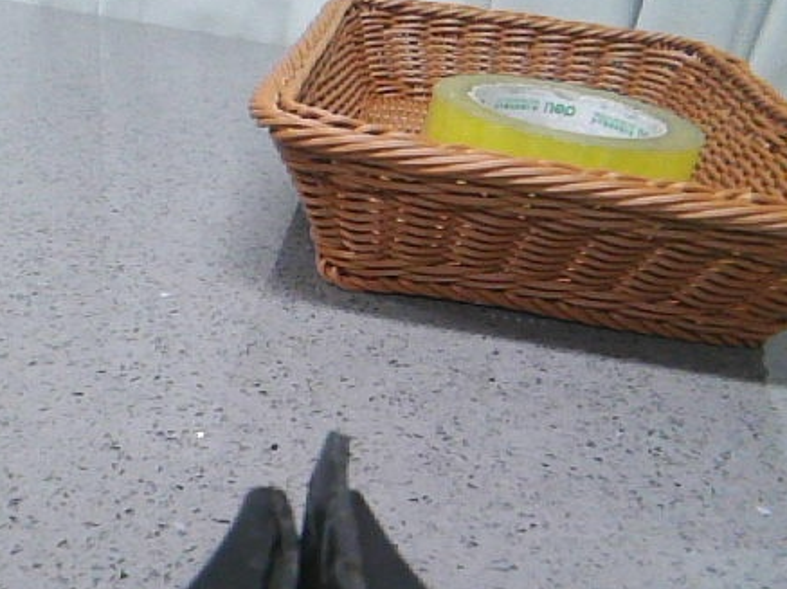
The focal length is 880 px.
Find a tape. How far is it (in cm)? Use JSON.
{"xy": [481, 112], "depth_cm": 34.3}
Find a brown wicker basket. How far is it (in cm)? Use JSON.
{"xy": [730, 254], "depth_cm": 29.2}
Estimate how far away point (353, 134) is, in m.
0.281
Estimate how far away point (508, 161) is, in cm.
27.9
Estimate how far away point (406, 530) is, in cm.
22.2
